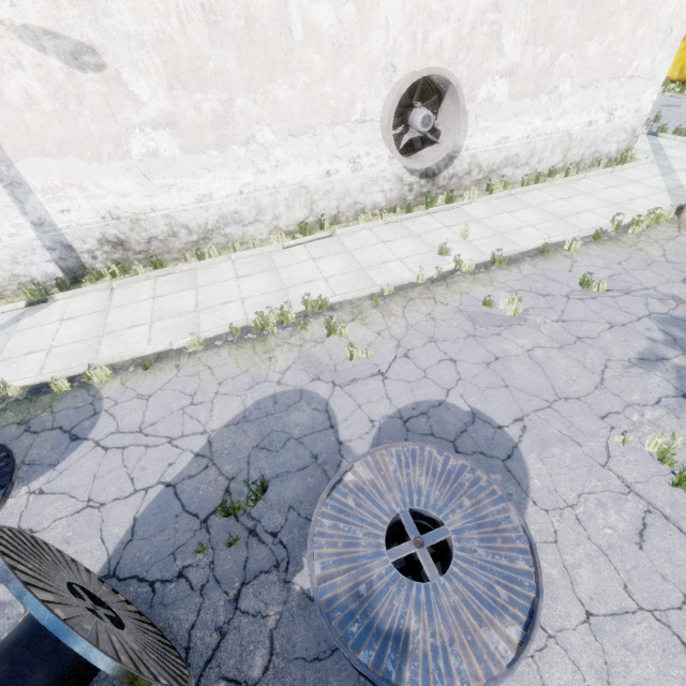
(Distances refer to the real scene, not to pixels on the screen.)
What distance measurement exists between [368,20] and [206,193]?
17.6 feet

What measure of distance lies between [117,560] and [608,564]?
18.3ft

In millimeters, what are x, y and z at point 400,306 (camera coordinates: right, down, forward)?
(1220, -787, 7297)

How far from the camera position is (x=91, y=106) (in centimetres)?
703

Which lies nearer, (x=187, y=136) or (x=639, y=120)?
(x=187, y=136)

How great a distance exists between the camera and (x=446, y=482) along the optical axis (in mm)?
3602

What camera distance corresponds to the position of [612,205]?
1003 cm

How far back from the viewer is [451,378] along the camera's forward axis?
5.75 metres

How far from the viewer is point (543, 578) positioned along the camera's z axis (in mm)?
3666

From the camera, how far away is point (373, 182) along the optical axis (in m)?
10.0

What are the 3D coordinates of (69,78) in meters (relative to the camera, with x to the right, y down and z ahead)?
(-5.33, -5.15, 6.68)

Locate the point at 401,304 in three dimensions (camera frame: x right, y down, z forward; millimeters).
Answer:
(1247, -812, 7320)

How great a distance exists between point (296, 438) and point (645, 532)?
4382mm

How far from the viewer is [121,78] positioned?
273 inches

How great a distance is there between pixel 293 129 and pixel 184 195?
3.17 m

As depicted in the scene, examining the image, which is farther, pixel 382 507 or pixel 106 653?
pixel 382 507

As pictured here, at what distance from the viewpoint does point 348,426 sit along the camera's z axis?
5223 millimetres

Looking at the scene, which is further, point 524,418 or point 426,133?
point 426,133

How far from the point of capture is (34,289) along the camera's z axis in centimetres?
839

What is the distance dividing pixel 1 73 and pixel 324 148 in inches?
252

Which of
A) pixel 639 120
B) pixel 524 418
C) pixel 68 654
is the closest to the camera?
pixel 68 654

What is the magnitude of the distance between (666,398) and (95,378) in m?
9.29

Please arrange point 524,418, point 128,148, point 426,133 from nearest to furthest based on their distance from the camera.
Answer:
1. point 524,418
2. point 128,148
3. point 426,133
